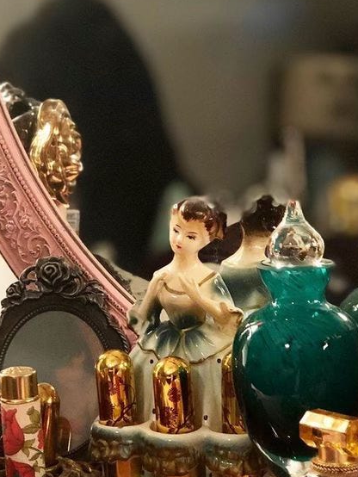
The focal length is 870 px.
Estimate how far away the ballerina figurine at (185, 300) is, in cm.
66.5
